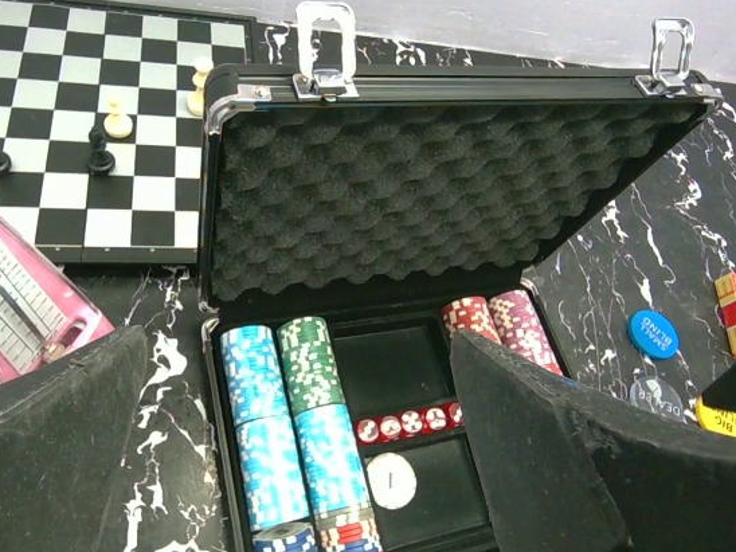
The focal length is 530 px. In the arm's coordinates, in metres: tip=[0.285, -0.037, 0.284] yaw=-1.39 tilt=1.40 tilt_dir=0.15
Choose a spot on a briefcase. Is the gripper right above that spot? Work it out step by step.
Briefcase: at (375, 194)
Spot straight below the gripper: (226, 478)
Gap right in the picture ≈ 0.068 m
Gap up in the picture ≈ 0.149 m
Picture right, in the arm's axes = (cos(yaw), sin(yaw)) = (cos(-1.39), sin(-1.39)) = (0.180, -0.984)
Picture up, in the arm's axes = (-sin(yaw), cos(yaw)) = (0.984, 0.180)
Move = gap right · picture right + gap up · picture up = 0.068 · (0.180, -0.984) + 0.149 · (0.984, 0.180) = (0.159, -0.040) m
Goal = tip + move = (0.285, -0.037) + (0.159, -0.040) = (0.444, -0.077) m
Distance to move = √(0.159² + (-0.040)²) = 0.164 m
Lined up (within 0.02 m)? 0.164 ≥ 0.02, so no
